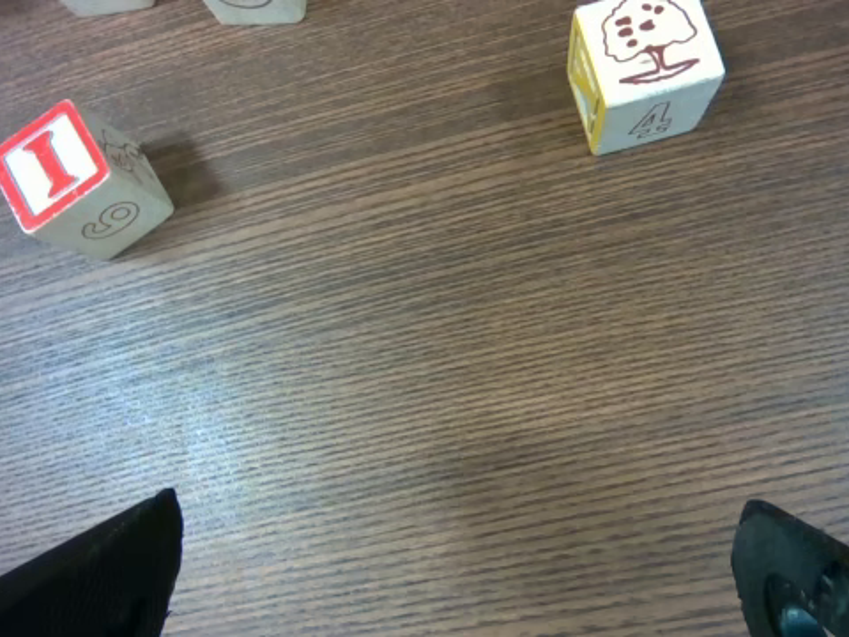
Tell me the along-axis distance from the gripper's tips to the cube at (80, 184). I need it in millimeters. Close to 86 mm.
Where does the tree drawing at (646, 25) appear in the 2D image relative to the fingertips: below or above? The tree drawing at (646, 25) appears above the fingertips in the 2D image.
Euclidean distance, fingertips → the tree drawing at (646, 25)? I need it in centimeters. About 12.9 cm straight-line.
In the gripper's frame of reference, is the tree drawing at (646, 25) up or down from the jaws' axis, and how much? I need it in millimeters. Go 78 mm up.
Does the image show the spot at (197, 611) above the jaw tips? No.
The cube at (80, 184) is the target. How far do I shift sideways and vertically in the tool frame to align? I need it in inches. Move the gripper 4.1 in to the left and 1.5 in up.
